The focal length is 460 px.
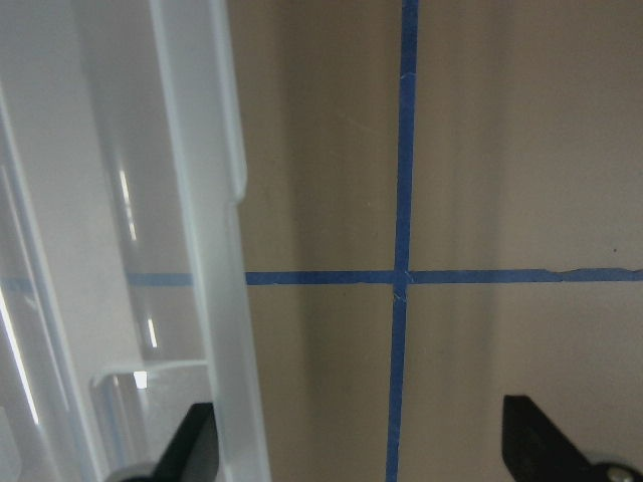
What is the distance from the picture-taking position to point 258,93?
0.295m

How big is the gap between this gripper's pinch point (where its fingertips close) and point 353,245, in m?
0.174

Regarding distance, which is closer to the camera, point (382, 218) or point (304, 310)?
point (382, 218)

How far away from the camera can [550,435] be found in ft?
0.395

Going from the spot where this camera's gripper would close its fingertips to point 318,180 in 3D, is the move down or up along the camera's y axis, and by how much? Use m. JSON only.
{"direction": "up", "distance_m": 0.099}

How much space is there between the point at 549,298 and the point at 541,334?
3.0cm

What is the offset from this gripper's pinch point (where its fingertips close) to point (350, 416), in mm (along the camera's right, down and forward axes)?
(7, 81, 208)

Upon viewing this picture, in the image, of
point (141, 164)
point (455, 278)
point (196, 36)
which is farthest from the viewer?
point (455, 278)

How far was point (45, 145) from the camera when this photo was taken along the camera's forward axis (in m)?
0.303

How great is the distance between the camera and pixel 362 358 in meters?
0.352

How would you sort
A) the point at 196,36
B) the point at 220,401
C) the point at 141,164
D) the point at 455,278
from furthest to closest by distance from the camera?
the point at 220,401 > the point at 455,278 > the point at 141,164 > the point at 196,36

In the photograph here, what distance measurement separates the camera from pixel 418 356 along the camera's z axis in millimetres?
351

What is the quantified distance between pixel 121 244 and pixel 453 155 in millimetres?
235

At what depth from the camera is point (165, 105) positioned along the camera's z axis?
296mm

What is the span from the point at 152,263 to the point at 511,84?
0.269 meters

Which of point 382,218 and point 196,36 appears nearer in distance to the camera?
point 196,36

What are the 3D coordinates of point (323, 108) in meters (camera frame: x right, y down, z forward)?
(-0.003, -0.083, 0.297)

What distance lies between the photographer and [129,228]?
1.050 feet

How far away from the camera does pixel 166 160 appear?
12.06 inches

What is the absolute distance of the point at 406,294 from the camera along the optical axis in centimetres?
33.6

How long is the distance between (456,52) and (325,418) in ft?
0.926

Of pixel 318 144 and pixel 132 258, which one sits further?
pixel 132 258

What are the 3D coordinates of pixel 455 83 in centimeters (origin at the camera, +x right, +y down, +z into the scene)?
(8.1, -9.7, 29.3)

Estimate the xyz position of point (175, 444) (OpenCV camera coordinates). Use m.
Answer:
(-0.039, 0.053, 0.119)

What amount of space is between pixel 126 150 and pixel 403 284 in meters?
0.210

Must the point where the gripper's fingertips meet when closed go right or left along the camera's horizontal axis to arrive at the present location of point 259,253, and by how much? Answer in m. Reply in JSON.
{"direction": "left", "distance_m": 0.059}

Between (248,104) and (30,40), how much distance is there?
138 mm
